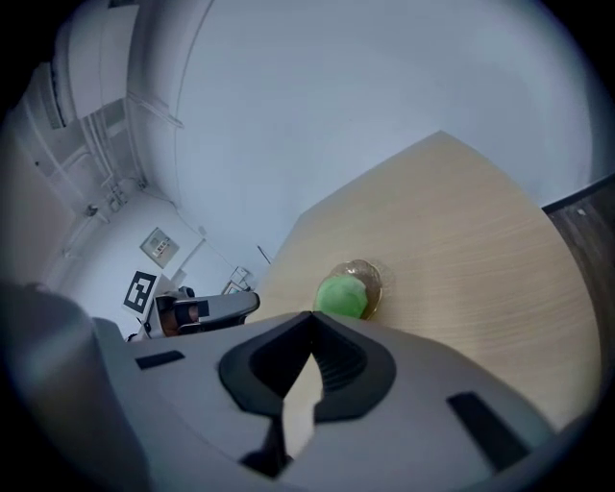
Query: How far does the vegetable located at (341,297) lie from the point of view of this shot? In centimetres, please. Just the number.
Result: 23
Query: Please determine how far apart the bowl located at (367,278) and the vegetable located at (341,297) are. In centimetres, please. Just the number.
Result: 7
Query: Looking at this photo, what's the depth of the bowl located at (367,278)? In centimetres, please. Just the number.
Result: 27
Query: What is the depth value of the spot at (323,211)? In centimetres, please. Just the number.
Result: 75
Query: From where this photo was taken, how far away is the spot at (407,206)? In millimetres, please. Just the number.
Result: 320
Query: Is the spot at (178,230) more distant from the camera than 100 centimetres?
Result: yes
